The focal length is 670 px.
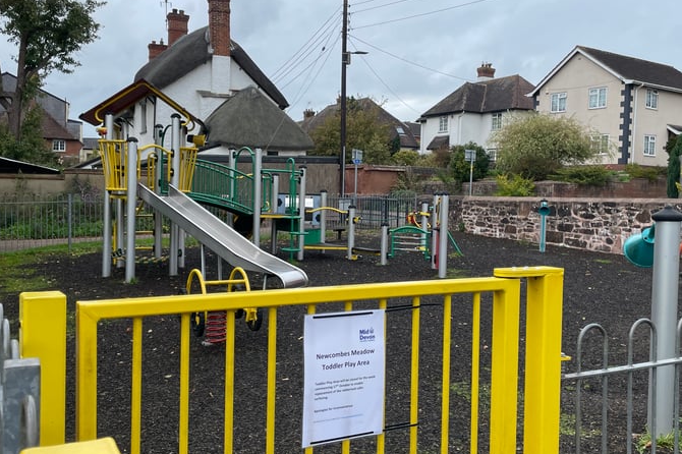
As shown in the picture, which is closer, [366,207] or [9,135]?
[366,207]

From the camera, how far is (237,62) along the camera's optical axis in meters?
33.1

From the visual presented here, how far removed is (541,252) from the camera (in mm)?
15743

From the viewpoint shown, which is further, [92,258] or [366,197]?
[366,197]

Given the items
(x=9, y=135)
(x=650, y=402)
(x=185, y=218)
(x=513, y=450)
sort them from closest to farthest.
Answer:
(x=513, y=450) < (x=650, y=402) < (x=185, y=218) < (x=9, y=135)

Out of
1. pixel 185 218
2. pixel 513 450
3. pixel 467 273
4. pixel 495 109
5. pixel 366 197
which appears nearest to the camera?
pixel 513 450

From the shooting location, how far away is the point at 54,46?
2915cm

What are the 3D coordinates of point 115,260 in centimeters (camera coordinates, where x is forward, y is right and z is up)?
(1270, -425, -62)

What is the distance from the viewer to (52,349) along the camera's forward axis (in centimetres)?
176

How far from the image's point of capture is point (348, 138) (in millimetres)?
41017

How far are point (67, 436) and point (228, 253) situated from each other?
15.5 ft

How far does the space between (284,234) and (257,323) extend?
12.9m

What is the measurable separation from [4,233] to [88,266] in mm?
5039

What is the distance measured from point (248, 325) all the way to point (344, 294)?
504 centimetres

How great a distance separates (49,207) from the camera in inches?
674

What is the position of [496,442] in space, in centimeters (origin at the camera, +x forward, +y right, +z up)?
(269, 63, -87)

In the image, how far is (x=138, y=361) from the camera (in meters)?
2.06

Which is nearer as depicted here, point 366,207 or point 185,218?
point 185,218

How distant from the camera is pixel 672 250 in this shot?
3.68m

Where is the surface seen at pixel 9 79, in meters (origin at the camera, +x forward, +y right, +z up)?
(54.82, -26.86, 11.92)

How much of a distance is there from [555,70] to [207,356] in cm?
3914

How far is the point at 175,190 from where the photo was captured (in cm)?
1135

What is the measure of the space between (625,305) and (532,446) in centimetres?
679
